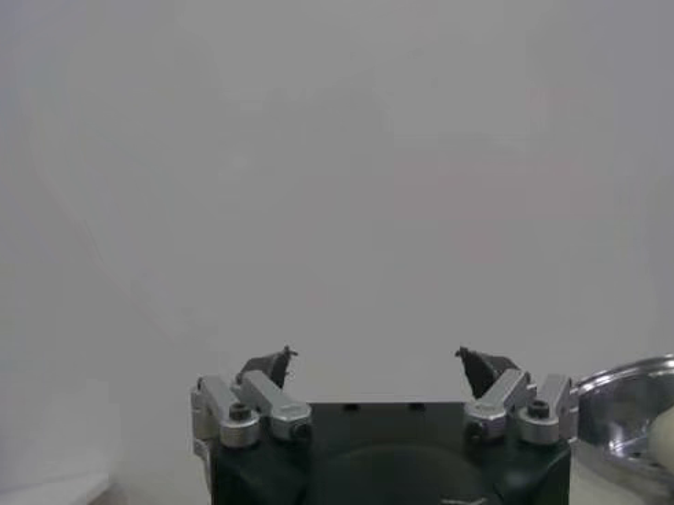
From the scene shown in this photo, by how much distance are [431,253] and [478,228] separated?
0.075 m

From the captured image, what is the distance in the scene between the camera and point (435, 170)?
643mm

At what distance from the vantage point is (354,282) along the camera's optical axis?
2.154 ft

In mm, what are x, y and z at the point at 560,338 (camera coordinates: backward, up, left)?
(-624, -121, -316)

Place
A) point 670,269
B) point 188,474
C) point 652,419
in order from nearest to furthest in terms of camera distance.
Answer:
point 652,419
point 670,269
point 188,474

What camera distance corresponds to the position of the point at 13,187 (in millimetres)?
698

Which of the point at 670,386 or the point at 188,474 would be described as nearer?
the point at 670,386

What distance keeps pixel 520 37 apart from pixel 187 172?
519 mm

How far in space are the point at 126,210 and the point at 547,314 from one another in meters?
0.633

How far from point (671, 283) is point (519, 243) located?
0.214 m

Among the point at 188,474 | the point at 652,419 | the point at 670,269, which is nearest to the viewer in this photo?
the point at 652,419

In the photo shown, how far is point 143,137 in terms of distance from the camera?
681 millimetres

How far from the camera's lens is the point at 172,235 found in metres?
0.681

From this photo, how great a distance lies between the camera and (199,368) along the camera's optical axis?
2.234ft

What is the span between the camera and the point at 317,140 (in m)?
0.658

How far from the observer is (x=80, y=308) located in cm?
69.5

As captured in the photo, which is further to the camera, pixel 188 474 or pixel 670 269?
pixel 188 474

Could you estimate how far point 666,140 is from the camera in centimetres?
60.7

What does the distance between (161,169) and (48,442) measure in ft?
1.492

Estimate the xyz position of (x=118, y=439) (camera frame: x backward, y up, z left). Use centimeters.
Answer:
(-69.3, -28.5, 33.2)

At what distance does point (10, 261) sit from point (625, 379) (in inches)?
33.07

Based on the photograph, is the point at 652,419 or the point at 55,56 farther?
the point at 55,56

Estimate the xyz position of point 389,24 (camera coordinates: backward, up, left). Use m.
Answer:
(-0.644, 0.328, -0.075)
